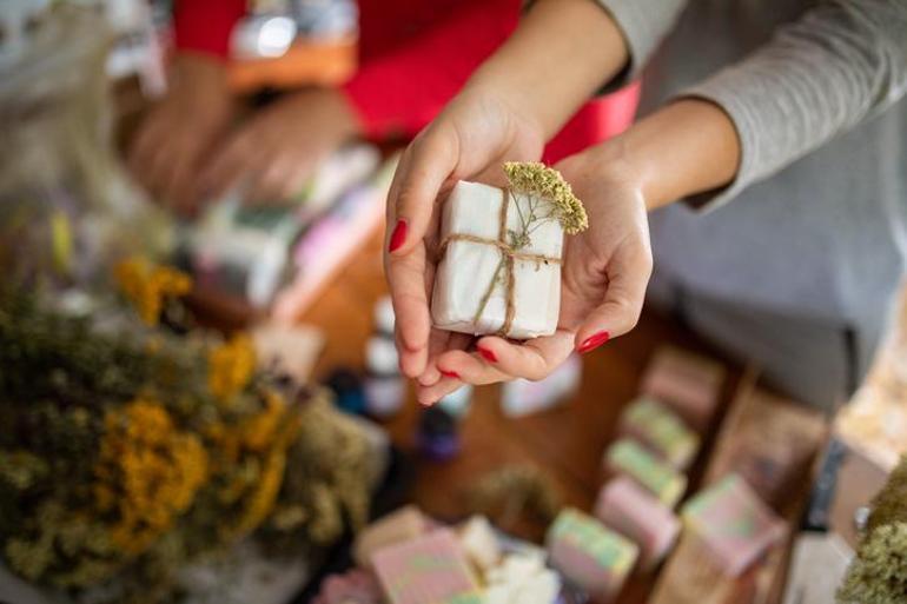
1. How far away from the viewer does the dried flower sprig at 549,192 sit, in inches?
It's 18.4 in away.
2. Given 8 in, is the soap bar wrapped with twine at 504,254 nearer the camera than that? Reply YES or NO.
NO.
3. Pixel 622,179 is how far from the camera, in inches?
19.7 in.
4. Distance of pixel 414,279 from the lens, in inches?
Close to 18.6 in.
